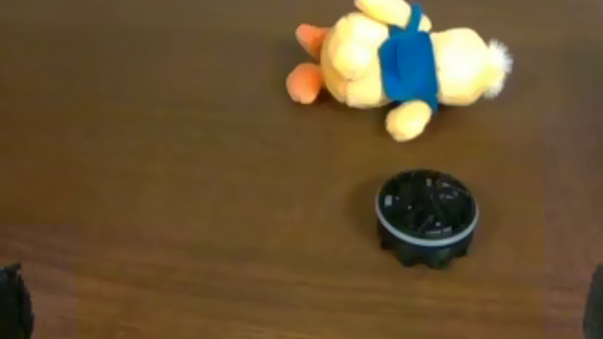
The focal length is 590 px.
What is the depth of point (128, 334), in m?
0.273
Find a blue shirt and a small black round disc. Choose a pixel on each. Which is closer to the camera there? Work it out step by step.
Blue shirt: at (405, 50), depth ~ 37.3 cm
Small black round disc: at (425, 205), depth ~ 30.5 cm
Comparison: 30.5 < 37.3
Answer: small black round disc
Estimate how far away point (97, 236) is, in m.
0.324
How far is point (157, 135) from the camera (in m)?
0.396
